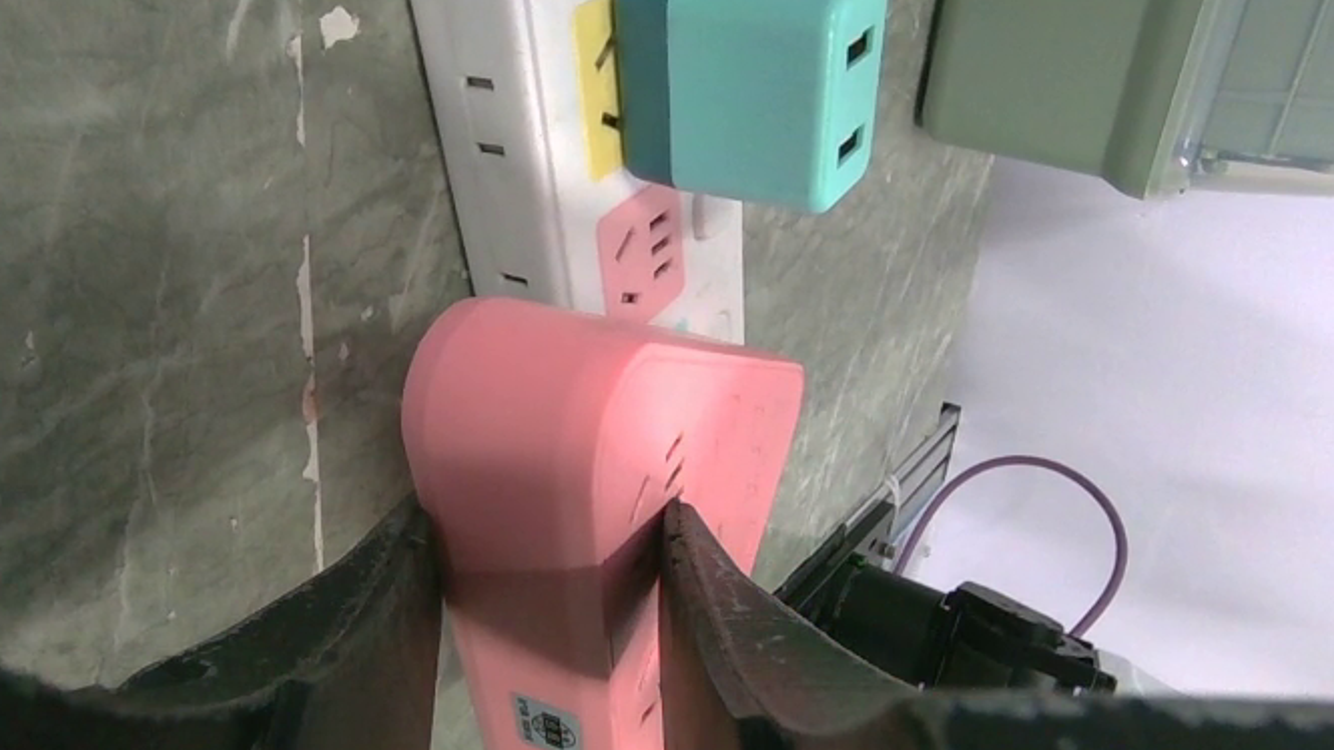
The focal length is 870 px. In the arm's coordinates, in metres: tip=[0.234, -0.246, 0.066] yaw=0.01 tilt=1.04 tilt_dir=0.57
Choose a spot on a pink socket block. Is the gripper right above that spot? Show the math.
Pink socket block: pixel (580, 416)
Where the gripper would land: (335, 431)
Offset right in the picture ≈ -0.022 m, after correcting for the viewing angle (in raw pixels, the point is right of the landing spot)
Offset up in the picture ≈ 0.031 m
Picture right, in the arm's axes = (cos(yaw), sin(yaw)) = (cos(0.01), sin(0.01)) = (1.000, 0.010)
Picture up, in the arm's axes = (-sin(yaw), cos(yaw)) = (-0.010, 1.000)
Move = offset right × picture right + offset up × picture up = -0.022 × (1.000, 0.010) + 0.031 × (-0.010, 1.000) = (-0.022, 0.031) m
Target = tip + move = (0.234, -0.246) + (-0.022, 0.031) = (0.212, -0.215) m
Length of the move = √((-0.022)² + 0.031²) = 0.038 m
Lined up (within 0.02 m)? 0.038 ≥ 0.02, so no
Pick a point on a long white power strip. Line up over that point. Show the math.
Long white power strip: pixel (592, 241)
Where the gripper would land: (335, 431)
Offset right in the picture ≈ 0.045 m
Offset up in the picture ≈ 0.036 m
Picture right, in the arm's axes = (cos(yaw), sin(yaw)) = (cos(0.01), sin(0.01)) = (1.000, 0.010)
Picture up, in the arm's axes = (-sin(yaw), cos(yaw)) = (-0.010, 1.000)
Move = offset right × picture right + offset up × picture up = 0.045 × (1.000, 0.010) + 0.036 × (-0.010, 1.000) = (0.045, 0.036) m
Target = tip + move = (0.234, -0.246) + (0.045, 0.036) = (0.279, -0.210) m
Length of the move = √(0.045² + 0.036²) = 0.058 m
Lined up to begin with (within 0.02 m)? 0.058 ≥ 0.02, so no
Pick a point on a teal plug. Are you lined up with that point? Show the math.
Teal plug: pixel (753, 35)
Where the gripper would land: (335, 431)
Offset right in the picture ≈ 0.045 m
Offset up in the picture ≈ 0.076 m
Picture right, in the arm's axes = (cos(yaw), sin(yaw)) = (cos(0.01), sin(0.01)) = (1.000, 0.010)
Picture up, in the arm's axes = (-sin(yaw), cos(yaw)) = (-0.010, 1.000)
Move = offset right × picture right + offset up × picture up = 0.045 × (1.000, 0.010) + 0.076 × (-0.010, 1.000) = (0.044, 0.076) m
Target = tip + move = (0.234, -0.246) + (0.044, 0.076) = (0.278, -0.170) m
Length of the move = √(0.044² + 0.076²) = 0.088 m
Lined up (within 0.02 m)? 0.088 ≥ 0.02, so no
